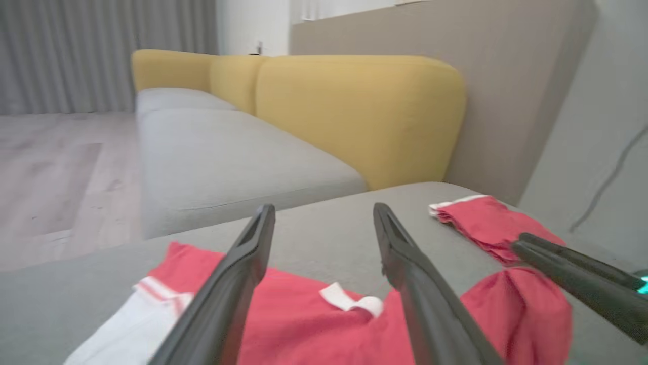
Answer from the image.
1. Nearer to camera: the point at (212, 36), or the point at (108, 80)?
1: the point at (212, 36)
2: the point at (108, 80)
2
2. Nearer to camera: the point at (156, 21), or the point at (412, 121)?
1: the point at (412, 121)
2: the point at (156, 21)
1
3. Nearer to camera: the point at (218, 94), or the point at (403, 39)?
1: the point at (403, 39)
2: the point at (218, 94)
1
4. Please verify whether the lens is less than 0.09 metres from the point at (95, 319).
1: Yes
2: No
2
